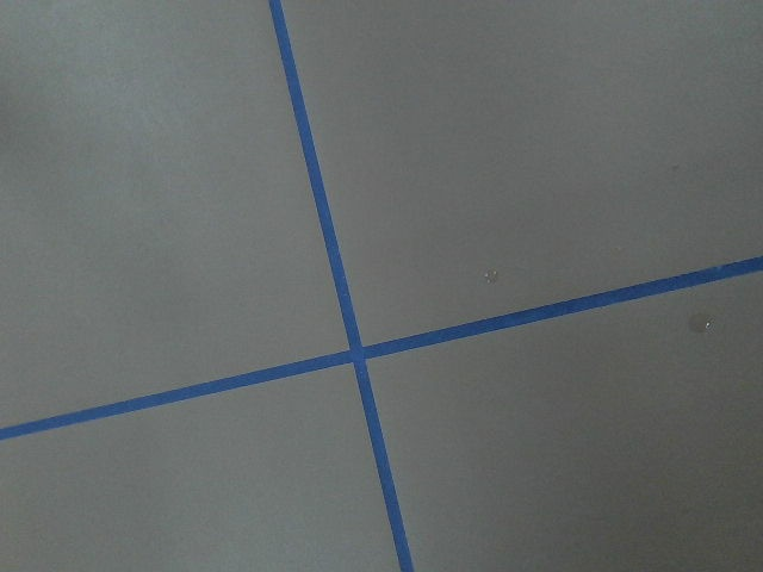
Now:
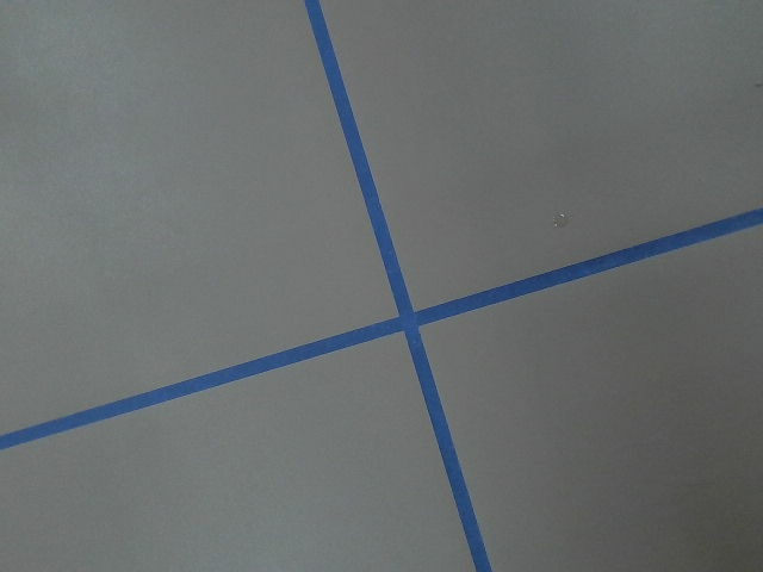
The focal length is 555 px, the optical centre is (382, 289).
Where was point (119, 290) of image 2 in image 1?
[120, 310]
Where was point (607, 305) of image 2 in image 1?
[527, 353]
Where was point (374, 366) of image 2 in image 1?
[326, 391]
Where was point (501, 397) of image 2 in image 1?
[431, 426]
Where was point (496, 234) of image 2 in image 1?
[436, 284]
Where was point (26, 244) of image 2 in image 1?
[47, 266]
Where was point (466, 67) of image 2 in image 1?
[419, 138]
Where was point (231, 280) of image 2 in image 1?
[212, 309]
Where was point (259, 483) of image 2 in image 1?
[225, 482]
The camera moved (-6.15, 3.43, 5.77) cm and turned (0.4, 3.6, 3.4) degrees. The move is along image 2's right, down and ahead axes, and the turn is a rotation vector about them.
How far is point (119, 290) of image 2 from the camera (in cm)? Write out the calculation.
Same point in image 1: (120, 310)
Lens distortion: small
Without the rotation = (120, 310) rotated by (-0.4, -3.6, -3.4) degrees = (78, 332)
Shift in y = 332 - 290 = 42 px
Pixels from centre = 332 - 289 = 43 px
Depth = (focal length * move down - pixels from centre * move ahead) / shift = (555 * 3.43 - 43 * 5.77) / 42 = (1903.65 - 248.11) / 42 = 1655.54 / 42 = 39.4 cm
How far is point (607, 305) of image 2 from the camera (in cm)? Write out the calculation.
Same point in image 1: (527, 353)
Lens distortion: small
Without the rotation = (527, 353) rotated by (-0.4, -3.6, -3.4) degrees = (494, 348)
Shift in x = 494 - 607 = -113 px
Pixels from centre = 494 - 382 = 112 px
Depth = (focal length * move right - pixels from centre * move ahead) / shift = (555 * (-6.15) - 112 * 5.77) / (-113) = (-3413.25 - 646.24) / (-113) = -4059.49 / (-113) = 35.9 cm
